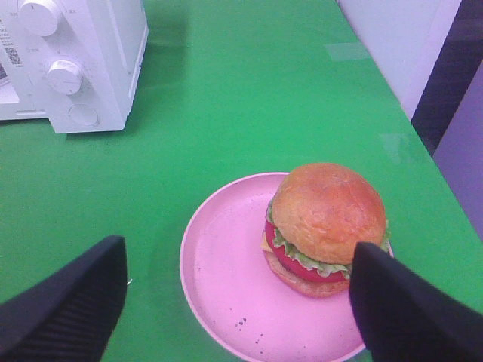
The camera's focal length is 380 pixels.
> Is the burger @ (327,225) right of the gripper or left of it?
right
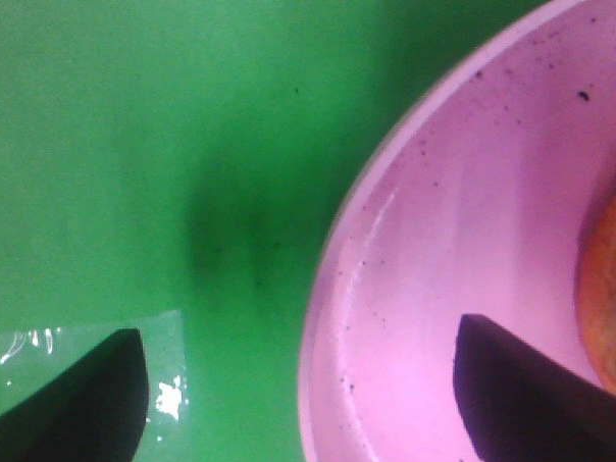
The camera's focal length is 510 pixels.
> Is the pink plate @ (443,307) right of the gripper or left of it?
right
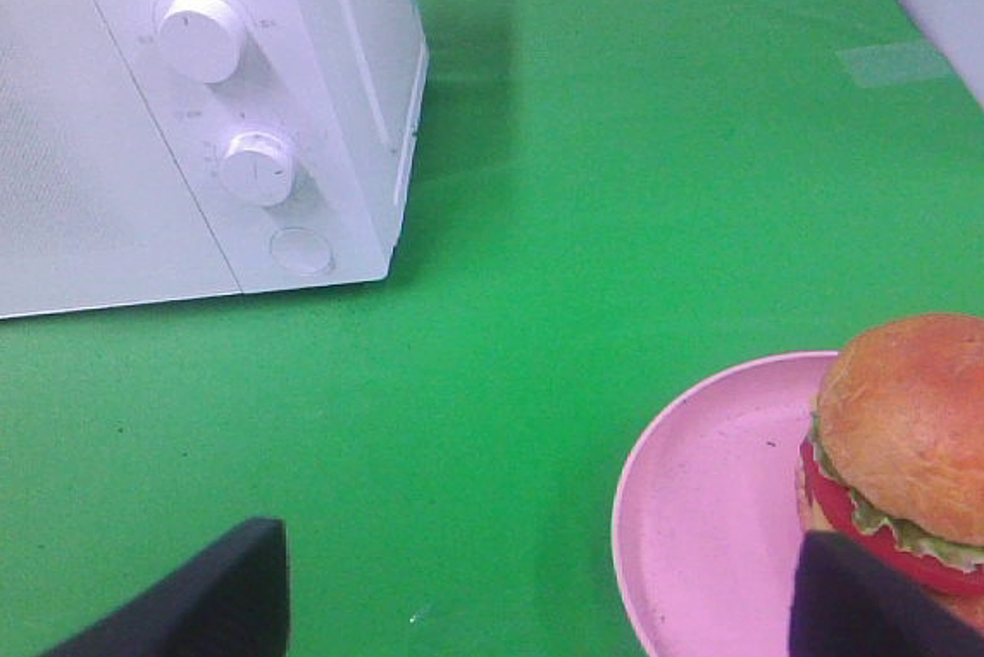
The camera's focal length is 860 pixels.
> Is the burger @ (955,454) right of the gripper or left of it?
right
